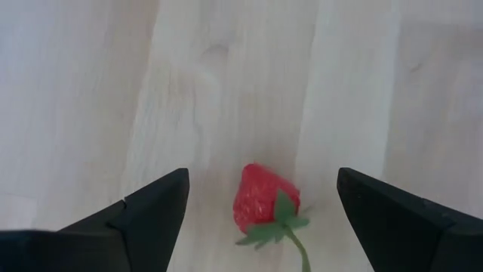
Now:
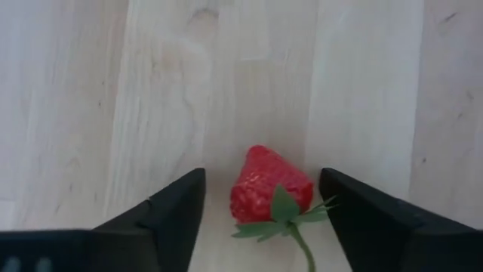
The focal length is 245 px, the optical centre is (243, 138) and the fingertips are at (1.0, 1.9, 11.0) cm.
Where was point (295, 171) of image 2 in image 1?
[283, 183]
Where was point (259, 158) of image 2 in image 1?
[255, 173]
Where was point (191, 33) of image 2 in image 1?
[204, 64]
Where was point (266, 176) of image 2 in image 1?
[263, 187]
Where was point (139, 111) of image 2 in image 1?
[155, 129]
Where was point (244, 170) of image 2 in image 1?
[243, 184]
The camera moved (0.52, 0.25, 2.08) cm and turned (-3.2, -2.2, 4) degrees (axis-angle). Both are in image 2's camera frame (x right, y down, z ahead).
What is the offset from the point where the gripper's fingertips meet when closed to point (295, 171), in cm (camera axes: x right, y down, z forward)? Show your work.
Same point in image 1: (283, 183)
Lens distortion: small
Without the rotation = (283, 183) rotated by (3.2, 2.2, -4) degrees = (295, 166)
Shift in y = 166 - 171 = -5 px, too small to triangulate
Depth ≈ 9.6 cm
Right of the camera = (x - centre x) * depth / focal length = (295 - 243) * 9.6 / 245 = 2.0 cm
Down from the camera = (y - centre y) * depth / focal length = (171 - 138) * 9.6 / 245 = 1.3 cm
Offset = (right, down, depth) - fingertips = (2.0, 1.3, 9.6) - (1.0, 1.9, 11.0) = (1.0, -0.6, -1.4) cm
Between the fingers? maybe
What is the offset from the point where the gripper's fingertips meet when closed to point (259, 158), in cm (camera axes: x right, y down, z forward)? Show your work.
Same point in image 1: (255, 173)
Lens distortion: small
Without the rotation = (255, 173) rotated by (3.2, 2.2, -4) degrees = (266, 158)
Shift in x = 266 - 259 = 7 px, too small to triangulate
Depth ≈ 9.9 cm
Right of the camera = (x - centre x) * depth / focal length = (259 - 243) * 9.9 / 245 = 0.6 cm
Down from the camera = (y - centre y) * depth / focal length = (158 - 138) * 9.9 / 245 = 0.8 cm
Offset = (right, down, depth) - fingertips = (0.6, 0.8, 9.9) - (1.0, 1.9, 11.0) = (-0.4, -1.1, -1.1) cm
Between the fingers? maybe
